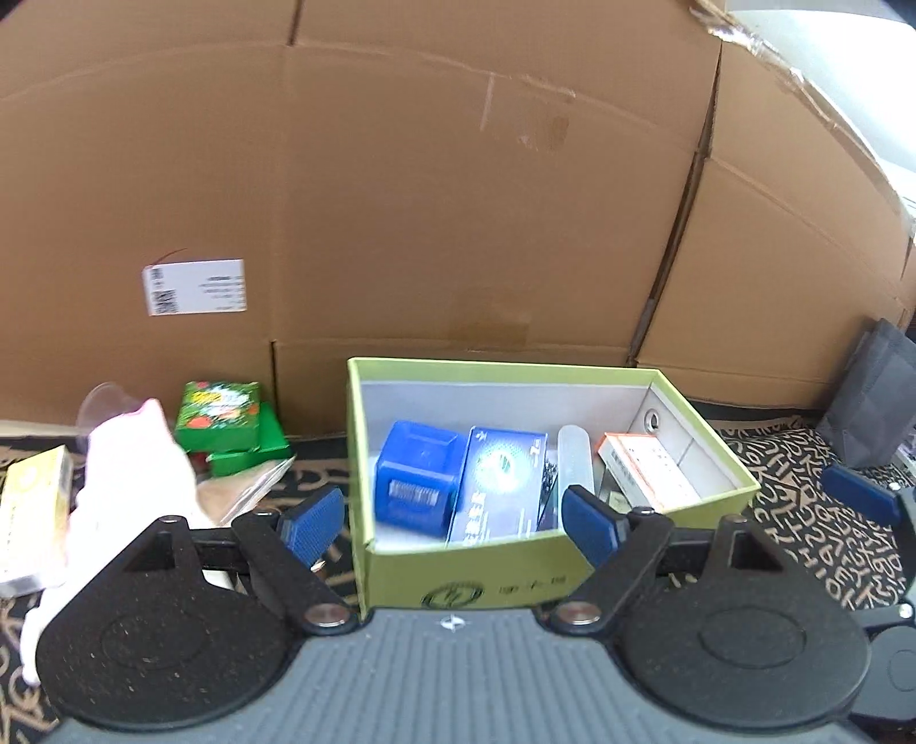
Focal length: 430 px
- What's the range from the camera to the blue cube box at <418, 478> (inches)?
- 10.3 inches
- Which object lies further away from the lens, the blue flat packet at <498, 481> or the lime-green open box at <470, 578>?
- The blue flat packet
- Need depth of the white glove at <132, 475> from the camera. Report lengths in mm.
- 211 millimeters
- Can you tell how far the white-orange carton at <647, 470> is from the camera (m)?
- 0.298 meters
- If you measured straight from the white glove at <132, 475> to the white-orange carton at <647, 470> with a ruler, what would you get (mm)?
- 364 millimeters
